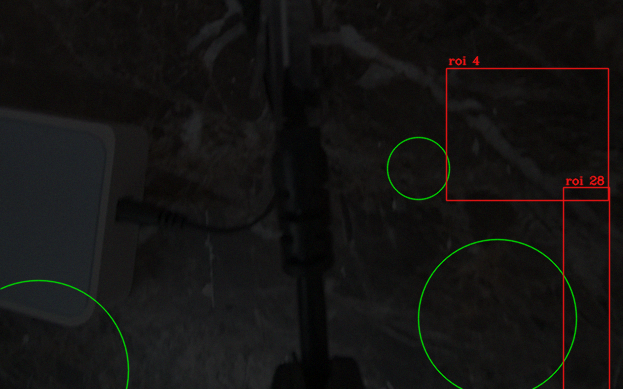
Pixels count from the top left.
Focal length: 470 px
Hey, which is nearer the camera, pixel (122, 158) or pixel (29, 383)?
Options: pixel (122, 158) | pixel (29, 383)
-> pixel (122, 158)
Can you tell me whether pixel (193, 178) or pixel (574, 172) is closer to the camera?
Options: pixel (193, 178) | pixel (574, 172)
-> pixel (574, 172)
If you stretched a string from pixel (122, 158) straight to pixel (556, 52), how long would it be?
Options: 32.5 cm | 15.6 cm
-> 15.6 cm
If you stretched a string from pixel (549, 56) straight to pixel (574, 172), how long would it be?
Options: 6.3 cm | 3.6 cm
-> 3.6 cm
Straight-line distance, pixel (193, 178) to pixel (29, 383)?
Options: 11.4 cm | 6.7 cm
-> 11.4 cm
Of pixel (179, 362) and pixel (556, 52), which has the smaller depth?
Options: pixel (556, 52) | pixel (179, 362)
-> pixel (556, 52)
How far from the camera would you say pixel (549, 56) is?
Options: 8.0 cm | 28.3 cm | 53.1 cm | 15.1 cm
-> 15.1 cm
